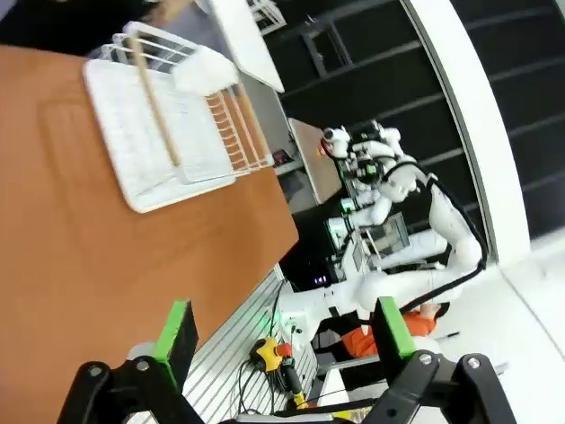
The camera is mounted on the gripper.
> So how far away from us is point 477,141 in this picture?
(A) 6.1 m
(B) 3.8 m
B
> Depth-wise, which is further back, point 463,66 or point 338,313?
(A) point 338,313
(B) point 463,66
B
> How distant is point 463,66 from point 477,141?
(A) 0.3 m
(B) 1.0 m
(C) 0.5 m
B
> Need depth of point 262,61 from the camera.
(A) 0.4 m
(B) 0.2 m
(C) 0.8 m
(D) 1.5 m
D
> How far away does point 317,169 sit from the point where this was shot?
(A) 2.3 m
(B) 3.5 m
A
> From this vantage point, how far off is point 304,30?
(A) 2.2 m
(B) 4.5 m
B
